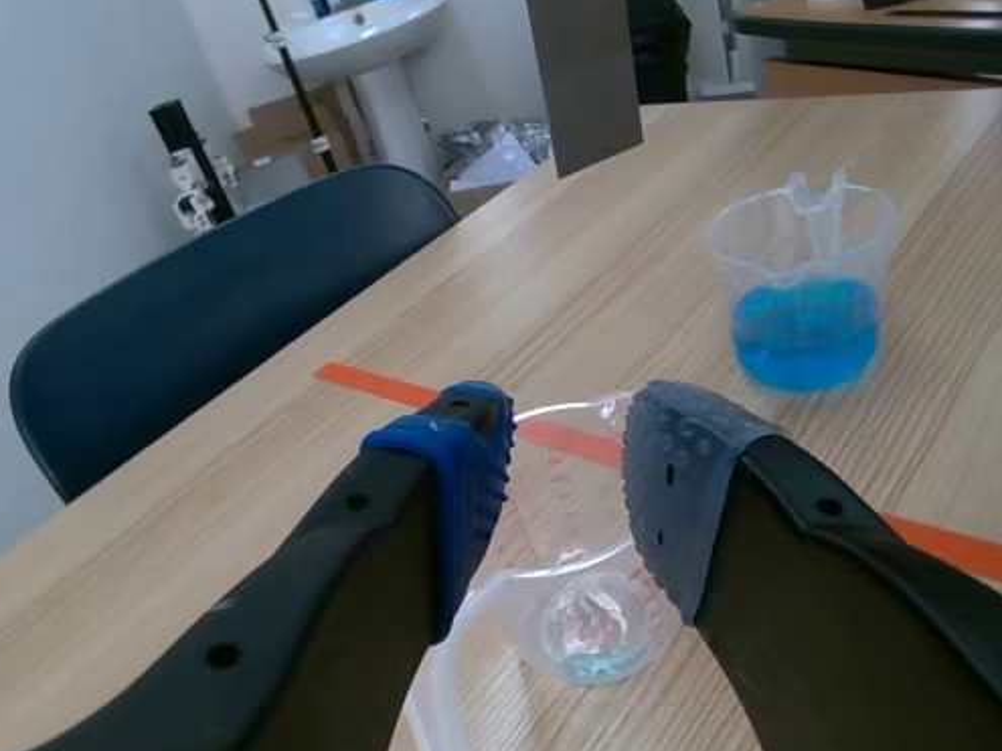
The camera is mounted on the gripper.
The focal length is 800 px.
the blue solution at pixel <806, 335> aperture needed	7.1cm
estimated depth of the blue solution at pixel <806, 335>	40.2cm
